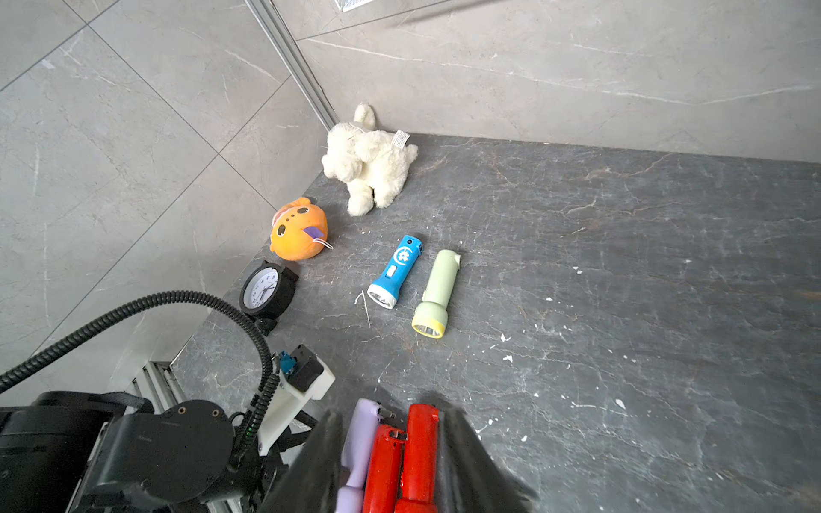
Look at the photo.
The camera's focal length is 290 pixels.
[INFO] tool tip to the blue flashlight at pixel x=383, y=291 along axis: 30cm.
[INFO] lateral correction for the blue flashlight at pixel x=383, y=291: Left.
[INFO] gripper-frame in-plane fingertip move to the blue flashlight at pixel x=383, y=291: Left by 2cm, down by 15cm.
